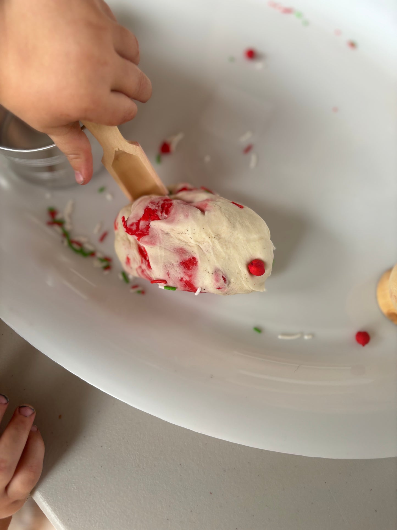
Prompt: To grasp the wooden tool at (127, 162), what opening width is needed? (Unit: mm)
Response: around 20 mm

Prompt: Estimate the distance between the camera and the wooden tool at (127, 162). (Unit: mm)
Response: around 248 mm

